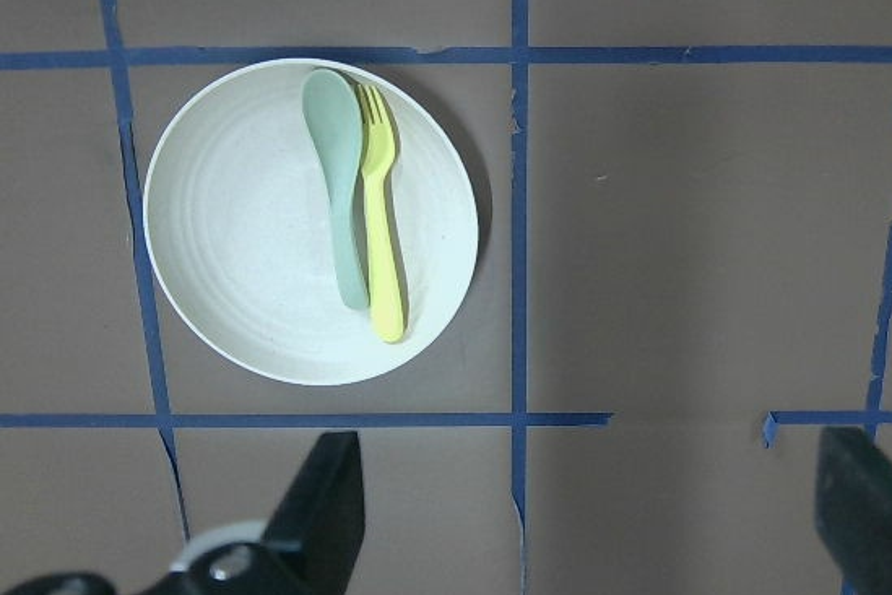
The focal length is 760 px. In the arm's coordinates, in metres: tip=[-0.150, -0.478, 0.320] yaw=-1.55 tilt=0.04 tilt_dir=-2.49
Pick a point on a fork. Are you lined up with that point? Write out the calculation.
Fork: at (381, 145)
Going straight down, the gripper lands at: (549, 201)
Error right in the picture ≈ -0.100 m
Error up in the picture ≈ 0.038 m
Picture right, in the arm's axes = (cos(yaw), sin(yaw)) = (cos(-1.55), sin(-1.55)) = (0.021, -1.000)
Picture up, in the arm's axes = (-sin(yaw), cos(yaw)) = (1.000, 0.021)
Move = error right × picture right + error up × picture up = -0.100 × (0.021, -1.000) + 0.038 × (1.000, 0.021) = (0.036, 0.101) m
Goal = tip + move = (-0.150, -0.478) + (0.036, 0.101) = (-0.114, -0.377) m
Distance to move = √(0.036² + 0.101²) = 0.107 m
Lined up (within 0.02 m)? 0.107 ≥ 0.02, so no
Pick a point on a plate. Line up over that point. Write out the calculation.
Plate: at (236, 200)
Going straight down, the gripper lands at: (549, 201)
Error right in the picture ≈ -0.194 m
Error up in the picture ≈ 0.006 m
Picture right, in the arm's axes = (cos(yaw), sin(yaw)) = (cos(-1.55), sin(-1.55)) = (0.021, -1.000)
Picture up, in the arm's axes = (-sin(yaw), cos(yaw)) = (1.000, 0.021)
Move = error right × picture right + error up × picture up = -0.194 × (0.021, -1.000) + 0.006 × (1.000, 0.021) = (0.002, 0.194) m
Goal = tip + move = (-0.150, -0.478) + (0.002, 0.194) = (-0.148, -0.284) m
Distance to move = √(0.002² + 0.194²) = 0.194 m
Lined up before moving (within 0.02 m)? 0.194 ≥ 0.02, so no
